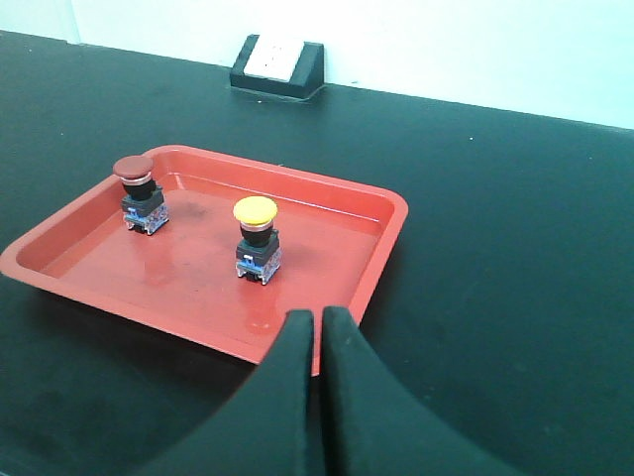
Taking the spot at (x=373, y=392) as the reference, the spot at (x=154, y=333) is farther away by 33cm.
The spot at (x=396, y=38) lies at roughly 81cm from the camera.
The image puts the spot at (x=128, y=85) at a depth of 87cm.
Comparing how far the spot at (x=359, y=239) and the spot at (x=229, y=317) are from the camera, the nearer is the spot at (x=229, y=317).
